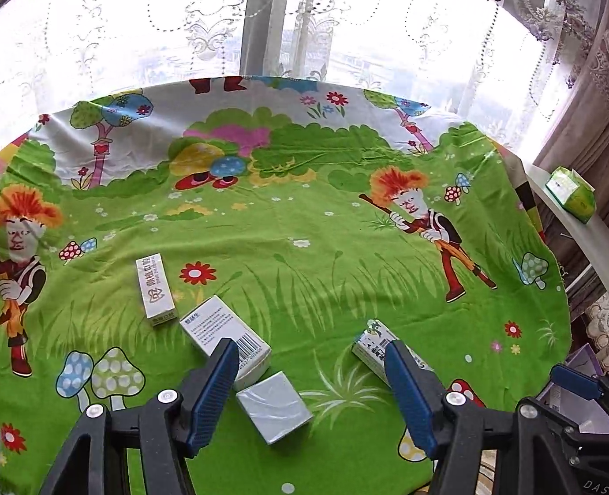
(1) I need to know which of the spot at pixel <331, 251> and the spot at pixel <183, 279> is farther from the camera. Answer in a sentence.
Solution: Between the spot at pixel <331, 251> and the spot at pixel <183, 279>, the object deeper in the scene is the spot at pixel <331, 251>.
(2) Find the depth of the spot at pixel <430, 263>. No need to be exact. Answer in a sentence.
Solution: The photo places the spot at pixel <430, 263> at a depth of 0.34 m.
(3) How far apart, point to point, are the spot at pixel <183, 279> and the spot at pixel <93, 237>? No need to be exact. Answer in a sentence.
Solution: Measured point to point, the spot at pixel <183, 279> and the spot at pixel <93, 237> are 0.17 m apart.
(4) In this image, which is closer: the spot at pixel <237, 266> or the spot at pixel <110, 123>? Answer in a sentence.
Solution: Checking the spot at pixel <237, 266> against the spot at pixel <110, 123>, the one with less depth is the spot at pixel <237, 266>.
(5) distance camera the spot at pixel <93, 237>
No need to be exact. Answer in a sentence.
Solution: The spot at pixel <93, 237> has a depth from the camera of 0.29 m.
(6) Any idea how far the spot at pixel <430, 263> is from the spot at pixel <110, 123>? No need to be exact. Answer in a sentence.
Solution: The Euclidean distance from the spot at pixel <430, 263> to the spot at pixel <110, 123> measures 0.55 m.
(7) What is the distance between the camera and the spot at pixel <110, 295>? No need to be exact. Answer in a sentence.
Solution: Seen from the camera, the spot at pixel <110, 295> lies at a depth of 0.23 m.
